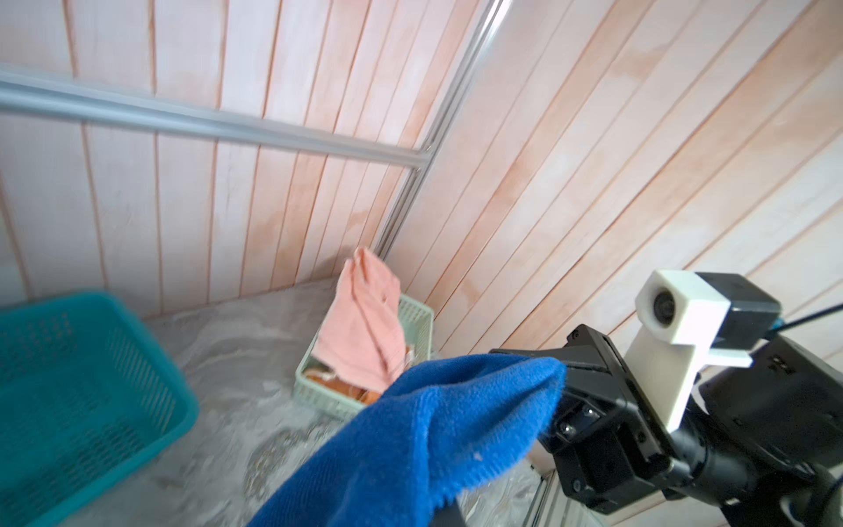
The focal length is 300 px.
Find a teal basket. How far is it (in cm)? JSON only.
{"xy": [98, 401], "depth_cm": 43.7}
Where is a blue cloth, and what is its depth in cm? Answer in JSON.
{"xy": [402, 478], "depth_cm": 6.7}
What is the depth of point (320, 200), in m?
0.683
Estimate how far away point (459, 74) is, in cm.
70.4
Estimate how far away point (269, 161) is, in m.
0.544
